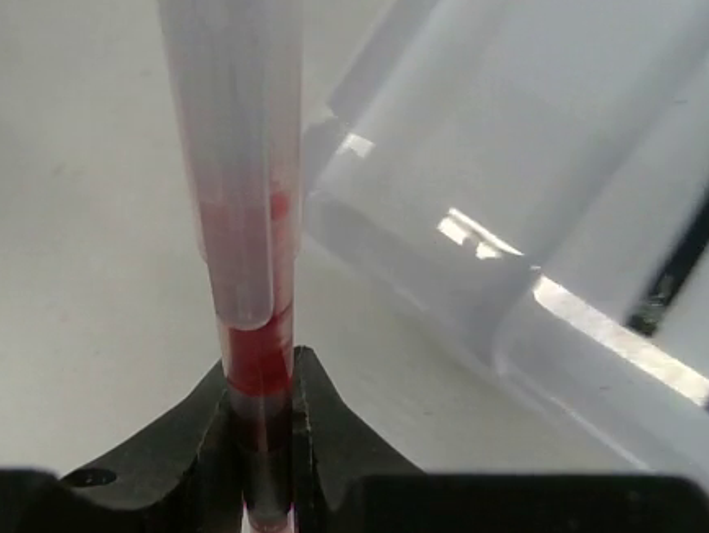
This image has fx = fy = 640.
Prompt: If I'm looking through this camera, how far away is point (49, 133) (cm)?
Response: 30.1 cm

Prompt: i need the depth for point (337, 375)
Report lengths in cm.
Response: 26.7 cm

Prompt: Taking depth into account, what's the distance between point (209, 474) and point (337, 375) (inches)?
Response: 7.4 in

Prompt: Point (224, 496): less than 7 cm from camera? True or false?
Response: false

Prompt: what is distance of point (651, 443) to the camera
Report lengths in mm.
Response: 238 mm

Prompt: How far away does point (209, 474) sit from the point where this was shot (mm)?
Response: 82 mm

